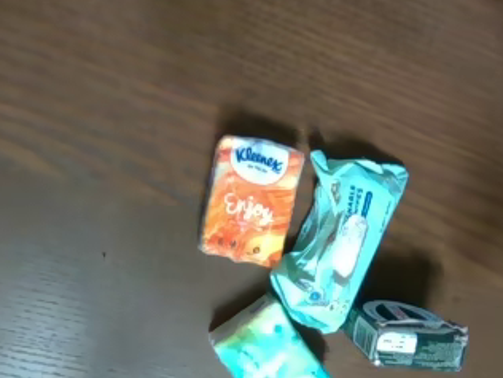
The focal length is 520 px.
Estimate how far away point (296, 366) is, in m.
0.337
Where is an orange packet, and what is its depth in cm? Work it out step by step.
Position in the image: (257, 169)
Edges: (238, 261), (262, 141)
Size in the image = √((262 - 238)² + (261 - 141)²) = 122 px
Real size ≈ 7.5 cm
Distance = focal length · real size / size in the image = 520 · 7.5 / 122 = 32.0 cm
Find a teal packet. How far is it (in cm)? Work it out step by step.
Position in the image: (320, 271)
Edges: (306, 325), (361, 160)
Size in the image = √((361 - 306)² + (325 - 160)²) = 174 px
Real size ≈ 11.0 cm
Distance = focal length · real size / size in the image = 520 · 11.0 / 174 = 32.9 cm
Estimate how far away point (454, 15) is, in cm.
34.9
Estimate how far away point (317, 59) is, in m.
0.337
